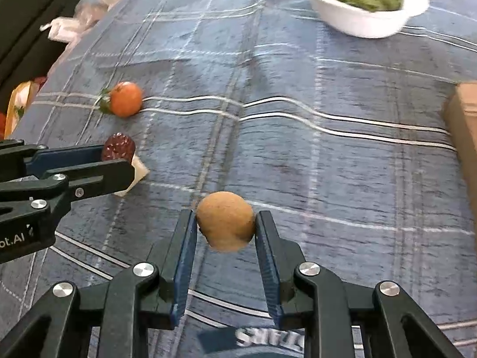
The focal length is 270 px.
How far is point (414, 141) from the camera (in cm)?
18.1
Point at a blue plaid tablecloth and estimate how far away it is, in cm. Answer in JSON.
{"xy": [304, 153], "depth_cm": 19.6}
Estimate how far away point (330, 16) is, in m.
0.240
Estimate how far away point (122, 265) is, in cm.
18.5
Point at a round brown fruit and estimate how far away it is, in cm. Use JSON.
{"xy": [225, 226], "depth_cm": 11.3}
